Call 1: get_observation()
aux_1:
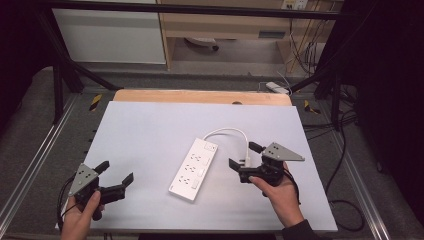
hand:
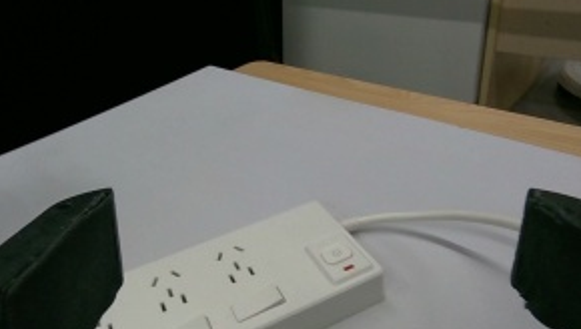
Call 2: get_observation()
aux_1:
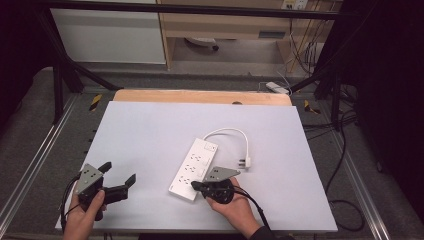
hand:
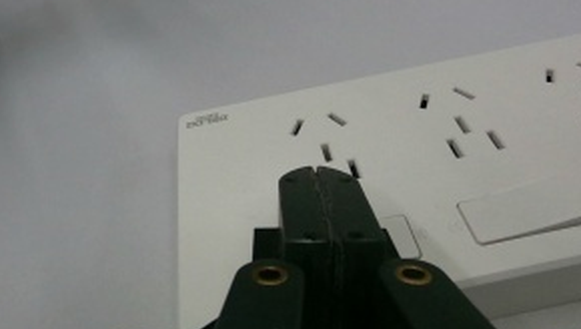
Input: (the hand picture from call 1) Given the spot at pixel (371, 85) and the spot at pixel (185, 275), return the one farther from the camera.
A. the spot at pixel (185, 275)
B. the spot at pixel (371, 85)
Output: B
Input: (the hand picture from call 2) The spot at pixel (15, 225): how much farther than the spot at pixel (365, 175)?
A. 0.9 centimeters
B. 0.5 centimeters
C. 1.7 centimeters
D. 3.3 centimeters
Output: D
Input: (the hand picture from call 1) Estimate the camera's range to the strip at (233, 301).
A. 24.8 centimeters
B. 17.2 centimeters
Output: A
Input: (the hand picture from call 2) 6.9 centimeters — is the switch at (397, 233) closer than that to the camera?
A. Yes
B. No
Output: B
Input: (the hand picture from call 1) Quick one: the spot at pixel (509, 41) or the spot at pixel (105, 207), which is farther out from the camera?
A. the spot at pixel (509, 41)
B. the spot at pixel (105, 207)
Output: A
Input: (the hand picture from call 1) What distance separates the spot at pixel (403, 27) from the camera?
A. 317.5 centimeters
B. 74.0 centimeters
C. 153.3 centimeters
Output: C
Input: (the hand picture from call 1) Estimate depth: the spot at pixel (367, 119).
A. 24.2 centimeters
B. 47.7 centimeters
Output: B
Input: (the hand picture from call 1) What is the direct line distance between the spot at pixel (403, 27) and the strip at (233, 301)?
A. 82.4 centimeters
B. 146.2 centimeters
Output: B
